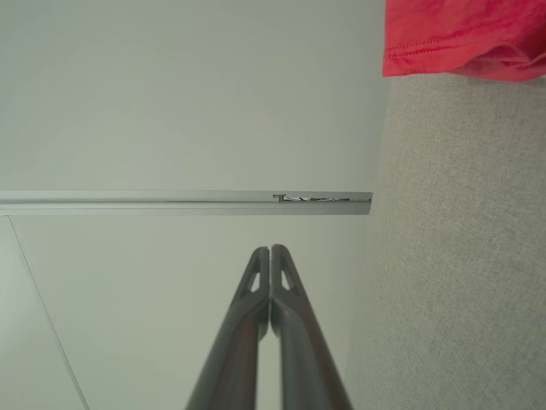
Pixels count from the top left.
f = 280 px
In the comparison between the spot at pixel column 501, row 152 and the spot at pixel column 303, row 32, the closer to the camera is the spot at pixel column 501, row 152.
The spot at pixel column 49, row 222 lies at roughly 774 millimeters from the camera.
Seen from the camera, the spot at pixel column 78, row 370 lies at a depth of 959 millimeters.
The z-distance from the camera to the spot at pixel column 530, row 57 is 124 millimeters.
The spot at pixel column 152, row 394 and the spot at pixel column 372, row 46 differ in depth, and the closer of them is the spot at pixel column 372, row 46.
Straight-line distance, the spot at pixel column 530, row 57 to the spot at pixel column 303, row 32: 588 millimeters.
